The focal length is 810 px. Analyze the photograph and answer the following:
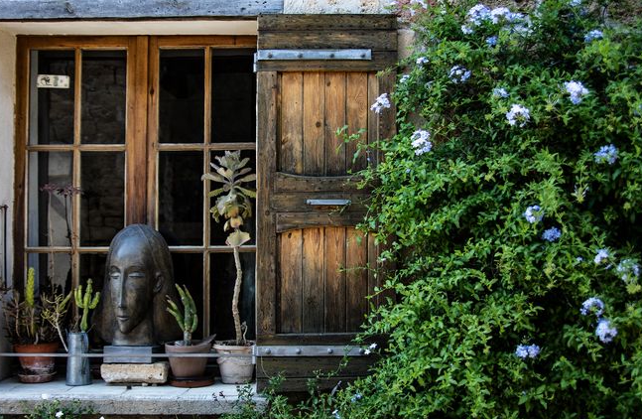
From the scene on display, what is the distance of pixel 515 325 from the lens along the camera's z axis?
9.42 feet

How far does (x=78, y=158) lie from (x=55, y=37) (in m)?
0.61

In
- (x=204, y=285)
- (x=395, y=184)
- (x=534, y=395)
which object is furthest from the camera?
(x=204, y=285)

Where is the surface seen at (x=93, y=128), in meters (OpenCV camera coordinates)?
(-1.15, -0.41, 4.03)

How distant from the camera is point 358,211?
3.55 metres

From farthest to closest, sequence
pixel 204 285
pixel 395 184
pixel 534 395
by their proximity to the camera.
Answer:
pixel 204 285, pixel 395 184, pixel 534 395

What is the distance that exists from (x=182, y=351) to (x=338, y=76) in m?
1.42

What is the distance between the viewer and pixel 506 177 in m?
3.05

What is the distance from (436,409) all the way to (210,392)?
3.79ft

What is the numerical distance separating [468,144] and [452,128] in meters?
0.11

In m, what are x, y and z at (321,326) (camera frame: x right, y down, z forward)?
(0.00, 0.51, 3.55)

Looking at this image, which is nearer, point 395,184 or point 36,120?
point 395,184

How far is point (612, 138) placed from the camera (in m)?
2.98

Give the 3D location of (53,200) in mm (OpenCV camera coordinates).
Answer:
(-1352, -48, 4019)

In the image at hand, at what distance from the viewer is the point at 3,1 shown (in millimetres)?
3619

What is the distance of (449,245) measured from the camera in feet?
10.5

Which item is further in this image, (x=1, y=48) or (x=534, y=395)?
(x=1, y=48)

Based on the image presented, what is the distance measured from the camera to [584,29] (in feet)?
10.8

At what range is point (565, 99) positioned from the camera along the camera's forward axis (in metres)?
3.01

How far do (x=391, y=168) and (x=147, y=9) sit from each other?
1.36 metres

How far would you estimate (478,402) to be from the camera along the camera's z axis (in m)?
2.77

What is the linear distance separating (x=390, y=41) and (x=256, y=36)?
2.39 ft
